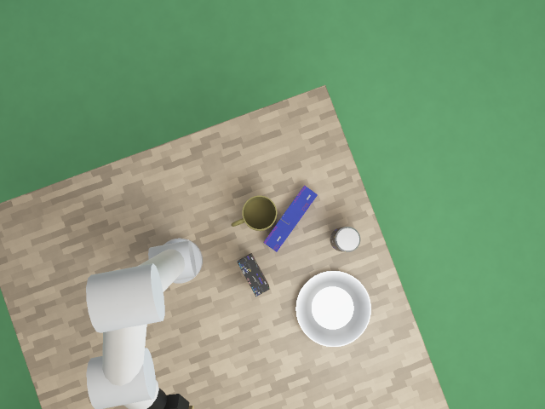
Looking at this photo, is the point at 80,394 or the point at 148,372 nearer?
the point at 148,372

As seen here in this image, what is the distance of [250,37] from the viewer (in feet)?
8.624

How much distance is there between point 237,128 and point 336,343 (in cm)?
65.2

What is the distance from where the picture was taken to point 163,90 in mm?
2606

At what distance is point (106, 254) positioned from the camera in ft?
5.357

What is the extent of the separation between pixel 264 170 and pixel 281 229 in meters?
0.175

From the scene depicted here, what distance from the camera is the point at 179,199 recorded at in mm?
1646

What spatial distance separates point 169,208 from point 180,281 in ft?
0.676

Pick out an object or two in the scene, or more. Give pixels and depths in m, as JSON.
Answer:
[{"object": "box", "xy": [290, 218], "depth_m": 1.611}]

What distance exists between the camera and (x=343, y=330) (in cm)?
162.4

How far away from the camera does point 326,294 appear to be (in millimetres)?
1633

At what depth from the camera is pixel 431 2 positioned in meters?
2.655

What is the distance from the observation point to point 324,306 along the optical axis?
163.1 centimetres

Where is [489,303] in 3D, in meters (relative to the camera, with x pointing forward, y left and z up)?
(2.572, -0.939, -0.430)

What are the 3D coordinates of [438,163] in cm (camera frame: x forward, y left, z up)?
(260.8, -73.1, 18.1)

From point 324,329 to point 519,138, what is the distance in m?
1.515

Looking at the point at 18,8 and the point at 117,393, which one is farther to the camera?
the point at 18,8

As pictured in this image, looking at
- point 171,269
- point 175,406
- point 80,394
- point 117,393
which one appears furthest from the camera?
point 80,394
